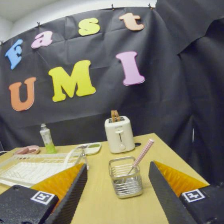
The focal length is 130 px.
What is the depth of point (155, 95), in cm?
89.9
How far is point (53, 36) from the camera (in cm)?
82.2
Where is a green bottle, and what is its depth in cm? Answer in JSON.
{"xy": [47, 139], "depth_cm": 64.8}
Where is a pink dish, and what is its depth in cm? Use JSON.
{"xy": [28, 150], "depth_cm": 71.3}
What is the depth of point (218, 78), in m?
0.519
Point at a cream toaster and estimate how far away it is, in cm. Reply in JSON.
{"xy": [119, 134], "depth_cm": 57.6}
